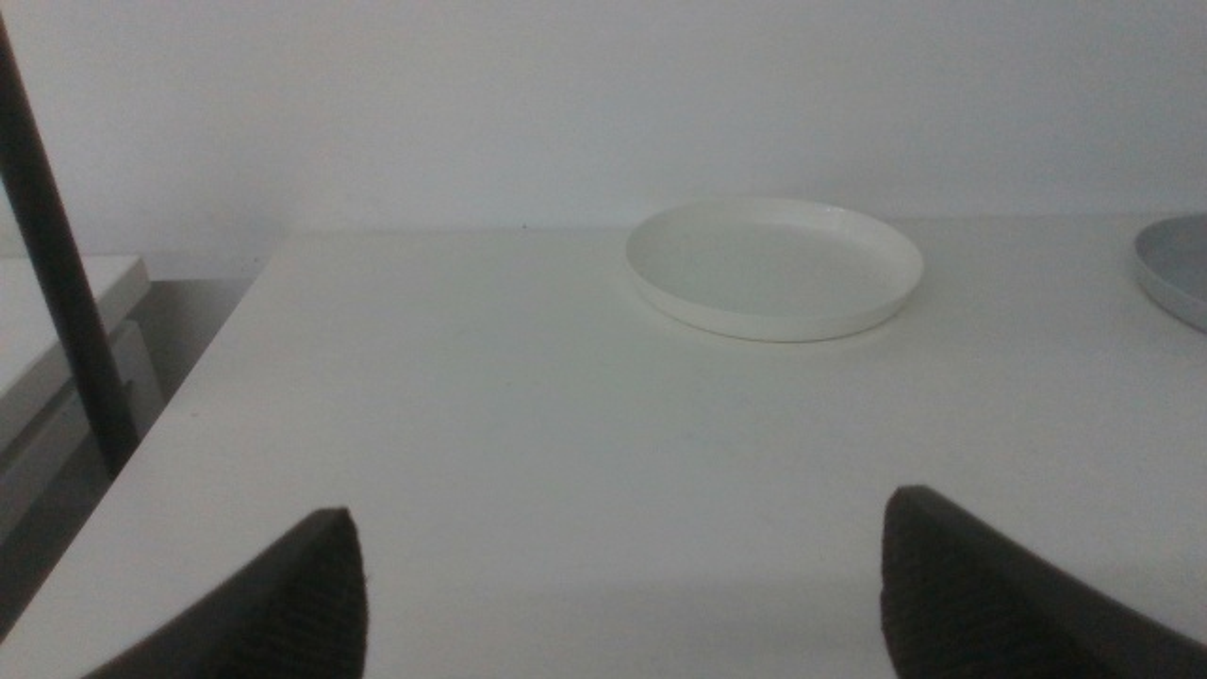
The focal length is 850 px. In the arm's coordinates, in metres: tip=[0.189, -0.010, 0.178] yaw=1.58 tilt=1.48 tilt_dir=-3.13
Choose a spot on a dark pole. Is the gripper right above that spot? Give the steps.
Dark pole: at (34, 200)
Going straight down, the gripper lands: below the picture
Gap right in the picture ≈ -0.258 m
Gap up in the picture ≈ 0.280 m
Picture right, in the arm's axes = (cos(yaw), sin(yaw)) = (cos(1.58), sin(1.58)) = (-0.009, 1.000)
Picture up, in the arm's axes = (-sin(yaw), cos(yaw)) = (-1.000, -0.009)
Move = gap right * picture right + gap up * picture up = -0.258 * (-0.009, 1.000) + 0.280 * (-1.000, -0.009) = (-0.278, -0.261) m
Target = tip + move = (0.189, -0.010) + (-0.278, -0.261) = (-0.089, -0.271) m
Length of the move = sqrt((-0.278)^2 + (-0.261)^2) = 0.381 m
Lined up (within 0.02 m)? 0.381 >= 0.02, so no
